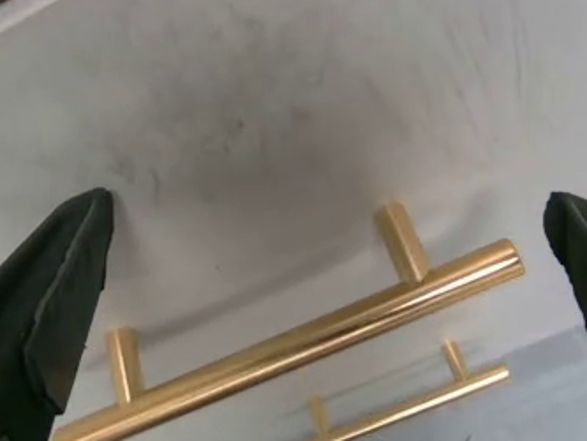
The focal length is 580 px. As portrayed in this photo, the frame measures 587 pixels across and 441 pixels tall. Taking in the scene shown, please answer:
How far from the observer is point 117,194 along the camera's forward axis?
13.9 cm

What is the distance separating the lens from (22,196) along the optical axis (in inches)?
5.19

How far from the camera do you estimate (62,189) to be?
13.3 centimetres

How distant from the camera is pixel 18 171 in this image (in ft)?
0.413

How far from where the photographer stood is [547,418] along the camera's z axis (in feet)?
1.809

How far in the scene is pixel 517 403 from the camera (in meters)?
0.562
